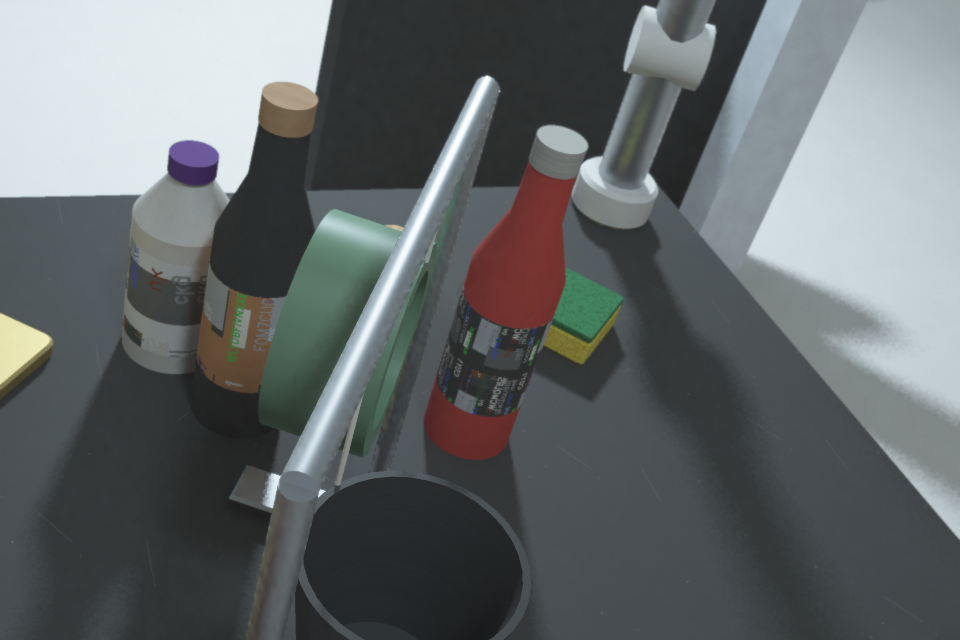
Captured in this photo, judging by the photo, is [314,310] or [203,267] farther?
[203,267]

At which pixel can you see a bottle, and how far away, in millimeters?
[506, 307], 712 millimeters

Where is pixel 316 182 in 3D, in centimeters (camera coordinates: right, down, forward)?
(-26.1, -21.9, 189.5)

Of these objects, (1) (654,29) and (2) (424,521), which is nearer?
(2) (424,521)

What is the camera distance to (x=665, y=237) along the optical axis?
107.4cm

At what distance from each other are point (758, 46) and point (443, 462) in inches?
50.83

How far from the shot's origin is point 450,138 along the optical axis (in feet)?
1.583

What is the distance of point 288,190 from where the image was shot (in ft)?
2.158

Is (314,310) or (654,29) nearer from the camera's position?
(314,310)

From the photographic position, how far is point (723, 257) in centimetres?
210.2

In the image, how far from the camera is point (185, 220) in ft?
2.355

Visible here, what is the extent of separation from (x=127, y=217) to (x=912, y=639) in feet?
2.066

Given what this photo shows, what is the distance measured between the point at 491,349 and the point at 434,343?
0.149 metres

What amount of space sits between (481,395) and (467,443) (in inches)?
1.70

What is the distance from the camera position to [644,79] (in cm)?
99.3

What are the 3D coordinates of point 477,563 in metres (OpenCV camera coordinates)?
(-0.001, 0.093, 0.454)

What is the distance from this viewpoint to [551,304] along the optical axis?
721mm

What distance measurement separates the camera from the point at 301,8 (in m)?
2.687
